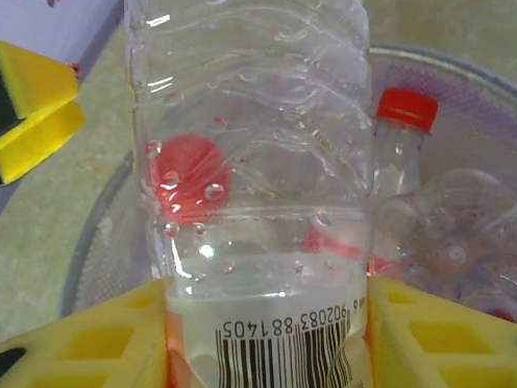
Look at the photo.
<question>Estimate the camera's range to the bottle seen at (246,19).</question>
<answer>Roughly 8.3cm.</answer>
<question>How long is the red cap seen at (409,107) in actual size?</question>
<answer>It's 3.0cm long.</answer>
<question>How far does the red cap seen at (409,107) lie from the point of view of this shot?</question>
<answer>21.5cm from the camera.</answer>
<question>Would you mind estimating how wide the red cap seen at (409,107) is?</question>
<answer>The red cap seen at (409,107): about 1.8cm.</answer>
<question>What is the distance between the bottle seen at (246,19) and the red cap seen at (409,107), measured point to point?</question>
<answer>The distance is about 15.5cm.</answer>
